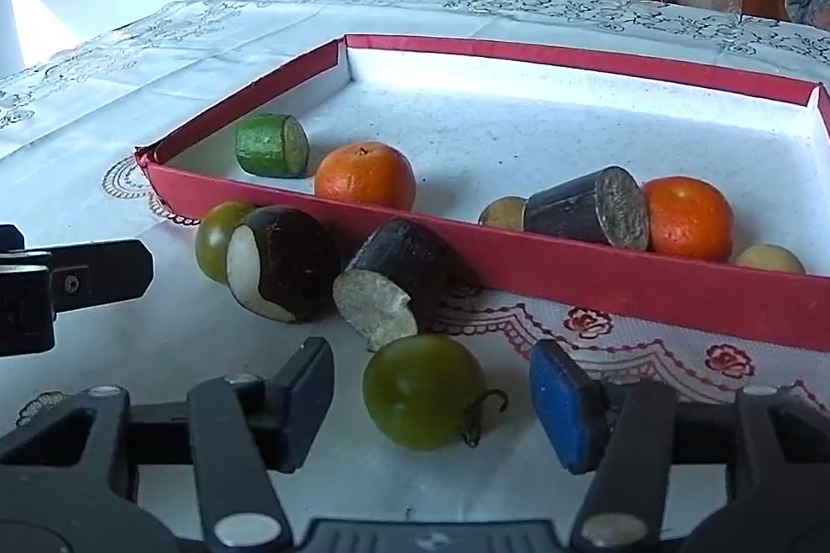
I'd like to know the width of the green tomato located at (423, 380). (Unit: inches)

~1.2 inches

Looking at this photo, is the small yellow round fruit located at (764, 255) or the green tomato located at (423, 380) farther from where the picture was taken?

The small yellow round fruit

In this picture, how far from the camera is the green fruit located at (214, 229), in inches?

~9.3 inches

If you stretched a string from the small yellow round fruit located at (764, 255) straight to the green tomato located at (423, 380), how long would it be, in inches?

~5.0 inches

